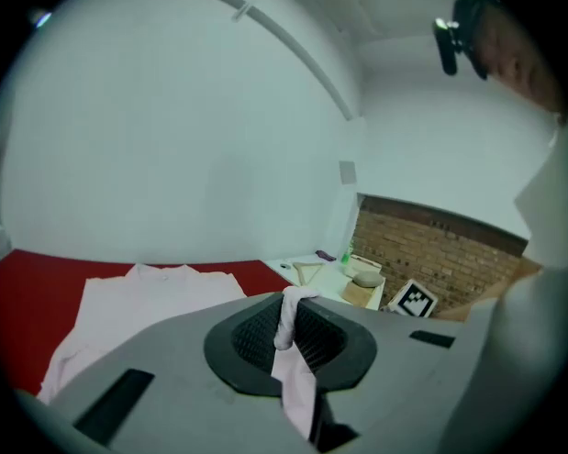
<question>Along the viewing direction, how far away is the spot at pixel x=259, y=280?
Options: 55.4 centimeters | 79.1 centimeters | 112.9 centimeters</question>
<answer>55.4 centimeters</answer>
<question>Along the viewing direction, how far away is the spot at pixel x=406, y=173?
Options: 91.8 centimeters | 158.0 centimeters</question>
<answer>91.8 centimeters</answer>
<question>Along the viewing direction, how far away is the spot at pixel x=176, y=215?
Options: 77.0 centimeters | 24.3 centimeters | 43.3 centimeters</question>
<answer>43.3 centimeters</answer>
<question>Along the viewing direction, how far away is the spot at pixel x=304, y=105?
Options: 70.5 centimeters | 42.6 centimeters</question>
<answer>70.5 centimeters</answer>
